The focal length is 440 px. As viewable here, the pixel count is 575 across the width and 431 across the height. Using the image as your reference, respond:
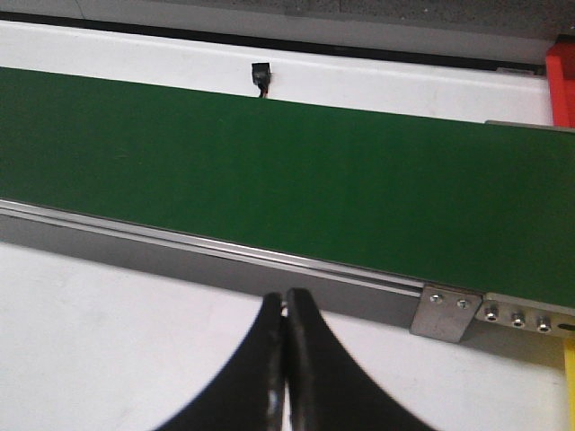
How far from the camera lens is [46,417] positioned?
0.996 ft

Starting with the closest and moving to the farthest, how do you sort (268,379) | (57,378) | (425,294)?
(268,379) → (425,294) → (57,378)

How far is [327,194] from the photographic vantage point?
0.314 metres

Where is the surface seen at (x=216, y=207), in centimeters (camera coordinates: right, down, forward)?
(-4.8, 0.2, 31.4)

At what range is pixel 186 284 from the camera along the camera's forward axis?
35.8 centimetres

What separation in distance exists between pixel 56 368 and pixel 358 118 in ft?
0.973

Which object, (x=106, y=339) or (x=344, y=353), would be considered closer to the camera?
(x=344, y=353)

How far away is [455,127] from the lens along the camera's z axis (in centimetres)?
34.4

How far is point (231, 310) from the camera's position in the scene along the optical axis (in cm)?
34.1

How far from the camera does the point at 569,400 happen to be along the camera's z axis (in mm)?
284

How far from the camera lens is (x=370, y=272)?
0.276 metres

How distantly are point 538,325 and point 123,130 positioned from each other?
0.331m

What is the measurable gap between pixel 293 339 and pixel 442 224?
0.227 meters

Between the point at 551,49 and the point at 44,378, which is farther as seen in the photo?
the point at 551,49

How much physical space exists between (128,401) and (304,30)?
1.412 ft

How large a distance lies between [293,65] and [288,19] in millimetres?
53

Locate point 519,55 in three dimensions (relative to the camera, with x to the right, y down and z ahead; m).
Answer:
(0.251, -0.160, 0.477)

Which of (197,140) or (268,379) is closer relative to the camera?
(268,379)

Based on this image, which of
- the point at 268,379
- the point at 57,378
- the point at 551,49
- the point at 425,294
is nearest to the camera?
the point at 268,379

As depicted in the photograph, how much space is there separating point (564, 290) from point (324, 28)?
1.261 feet

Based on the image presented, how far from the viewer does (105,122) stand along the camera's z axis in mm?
380

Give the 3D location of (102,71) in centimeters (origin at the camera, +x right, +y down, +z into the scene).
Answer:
(-22.5, -16.6, 55.3)

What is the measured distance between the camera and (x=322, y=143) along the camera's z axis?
346mm
